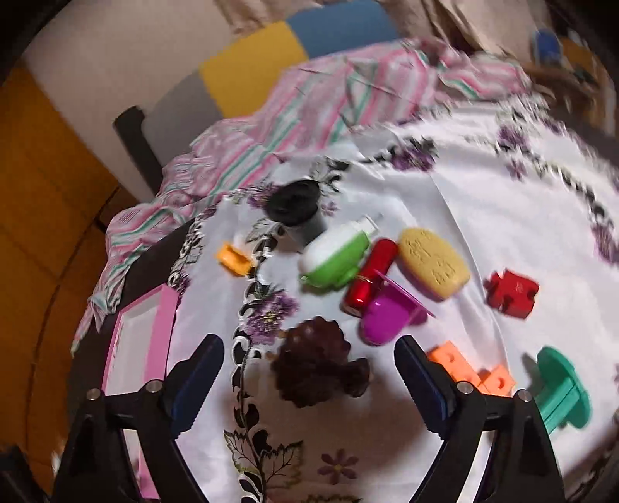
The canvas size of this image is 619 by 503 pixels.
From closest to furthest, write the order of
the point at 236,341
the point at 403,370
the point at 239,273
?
the point at 403,370, the point at 236,341, the point at 239,273

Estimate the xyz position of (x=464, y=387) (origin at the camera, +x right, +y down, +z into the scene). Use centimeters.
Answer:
(5.7, 4.2, 6.6)

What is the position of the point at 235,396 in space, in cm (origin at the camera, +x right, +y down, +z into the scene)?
(-6.8, 11.6, 19.3)

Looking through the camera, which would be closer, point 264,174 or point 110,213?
point 264,174

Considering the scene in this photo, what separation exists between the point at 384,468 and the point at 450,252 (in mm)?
170

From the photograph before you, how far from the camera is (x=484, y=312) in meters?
0.15

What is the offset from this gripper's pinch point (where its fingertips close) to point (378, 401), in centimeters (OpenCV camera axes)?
(4.9, 5.6, 1.8)

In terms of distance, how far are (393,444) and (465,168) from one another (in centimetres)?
29.9

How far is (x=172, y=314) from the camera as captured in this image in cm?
29.3

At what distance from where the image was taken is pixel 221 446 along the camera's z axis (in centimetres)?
17.0

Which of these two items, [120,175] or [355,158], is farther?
[120,175]

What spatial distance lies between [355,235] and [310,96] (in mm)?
521

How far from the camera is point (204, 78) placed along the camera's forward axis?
0.62m

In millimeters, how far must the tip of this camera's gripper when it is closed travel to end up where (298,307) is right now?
92

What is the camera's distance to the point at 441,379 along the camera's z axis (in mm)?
73

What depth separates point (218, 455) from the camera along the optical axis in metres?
0.16

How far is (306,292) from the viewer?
0.23 meters

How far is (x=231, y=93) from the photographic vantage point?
662 millimetres

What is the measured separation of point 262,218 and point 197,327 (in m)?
0.17

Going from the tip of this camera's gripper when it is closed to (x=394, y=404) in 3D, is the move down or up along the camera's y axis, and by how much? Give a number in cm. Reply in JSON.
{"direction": "down", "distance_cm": 5.7}

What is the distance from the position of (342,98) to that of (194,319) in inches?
21.78

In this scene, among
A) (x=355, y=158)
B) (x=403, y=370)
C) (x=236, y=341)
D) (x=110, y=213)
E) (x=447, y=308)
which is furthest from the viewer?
(x=110, y=213)

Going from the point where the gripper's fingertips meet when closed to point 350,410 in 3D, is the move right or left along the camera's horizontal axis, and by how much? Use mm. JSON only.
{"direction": "right", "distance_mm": 30}

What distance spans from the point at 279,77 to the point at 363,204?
0.63 m

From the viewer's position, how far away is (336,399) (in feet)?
0.52

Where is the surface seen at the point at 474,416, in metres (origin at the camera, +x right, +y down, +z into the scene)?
(0.053, 0.046, 0.051)

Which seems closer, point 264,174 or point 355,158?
point 355,158
